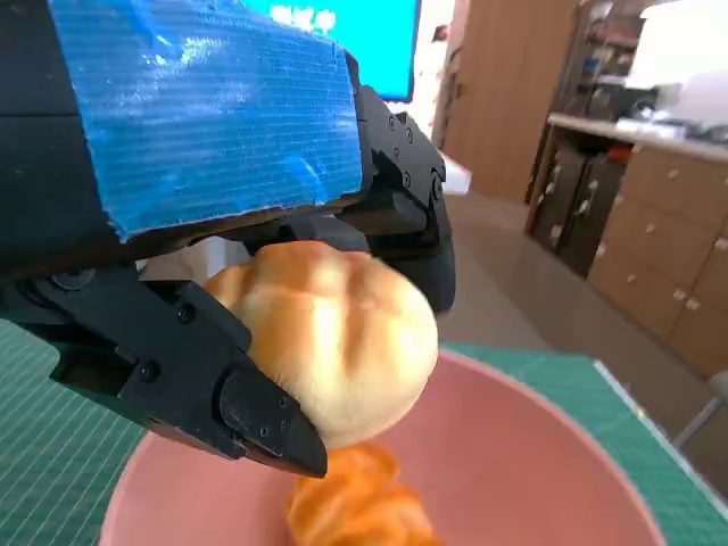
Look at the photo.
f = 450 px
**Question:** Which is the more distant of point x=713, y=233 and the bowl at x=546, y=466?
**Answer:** Point x=713, y=233.

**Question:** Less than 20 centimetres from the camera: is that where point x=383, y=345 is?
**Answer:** Yes.

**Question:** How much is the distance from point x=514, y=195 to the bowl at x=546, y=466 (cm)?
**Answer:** 364.2 centimetres.

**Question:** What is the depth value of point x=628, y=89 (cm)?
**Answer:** 255.5 centimetres.

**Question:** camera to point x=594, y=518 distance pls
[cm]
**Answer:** 18.6 centimetres.

